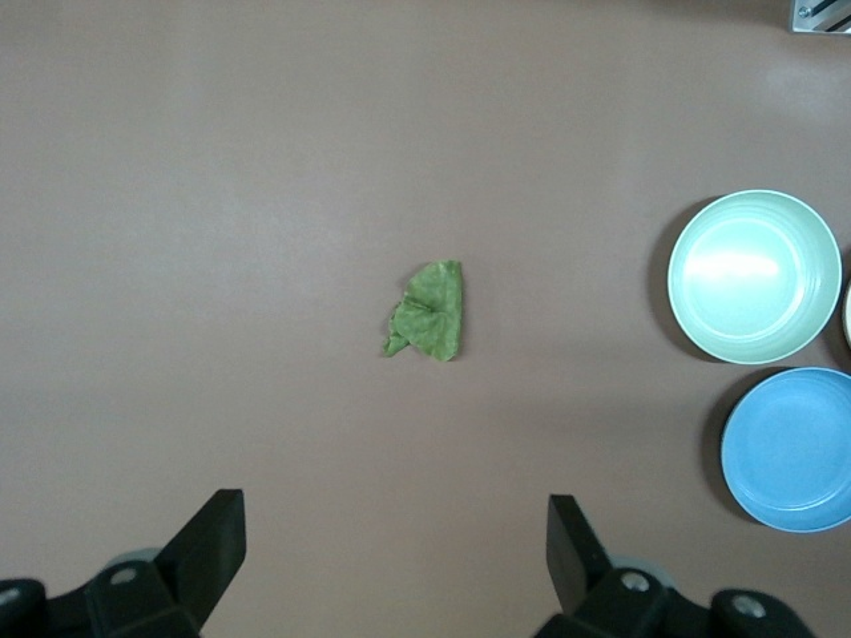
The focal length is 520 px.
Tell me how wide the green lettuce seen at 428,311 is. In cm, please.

7.7 centimetres.

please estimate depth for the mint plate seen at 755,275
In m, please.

0.598 metres.

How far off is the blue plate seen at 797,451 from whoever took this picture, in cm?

61.4 centimetres.

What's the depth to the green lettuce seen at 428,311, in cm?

58.7 centimetres.

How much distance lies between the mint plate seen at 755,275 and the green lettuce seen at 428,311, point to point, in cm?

38.5 centimetres.

